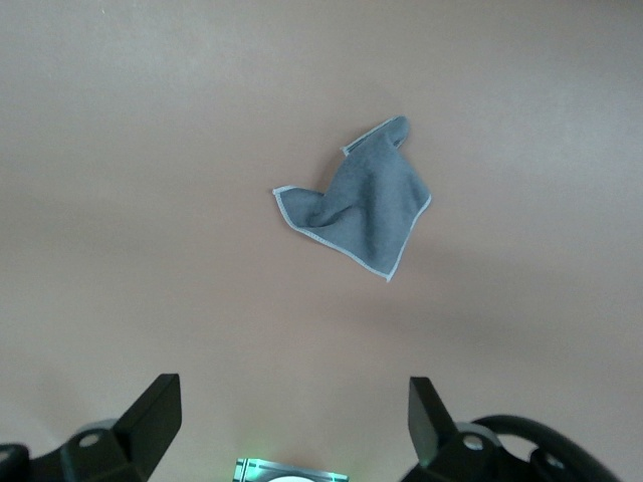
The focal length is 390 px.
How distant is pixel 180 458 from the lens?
2.147 ft

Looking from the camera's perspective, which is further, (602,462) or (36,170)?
(602,462)

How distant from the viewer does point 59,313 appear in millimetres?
577

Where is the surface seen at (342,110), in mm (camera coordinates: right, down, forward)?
(23, -171, 505)

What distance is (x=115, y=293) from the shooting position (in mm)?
570

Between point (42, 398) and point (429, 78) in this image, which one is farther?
point (42, 398)

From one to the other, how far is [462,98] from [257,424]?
0.581 metres

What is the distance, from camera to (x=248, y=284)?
0.569 metres

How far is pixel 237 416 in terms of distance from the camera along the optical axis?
2.072 feet

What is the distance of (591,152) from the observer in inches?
20.53

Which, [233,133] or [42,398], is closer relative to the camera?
[233,133]

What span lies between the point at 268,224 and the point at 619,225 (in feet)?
1.639

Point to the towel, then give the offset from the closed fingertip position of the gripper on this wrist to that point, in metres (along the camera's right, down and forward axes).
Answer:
(362, 207), offset (0.062, -0.107, 0.363)

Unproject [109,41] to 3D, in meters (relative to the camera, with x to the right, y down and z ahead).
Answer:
(-0.267, -0.249, 0.477)

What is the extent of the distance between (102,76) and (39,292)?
12.85 inches

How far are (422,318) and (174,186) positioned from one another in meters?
0.406

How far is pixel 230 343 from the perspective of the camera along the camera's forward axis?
59.5cm

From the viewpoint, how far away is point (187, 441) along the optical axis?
2.115ft
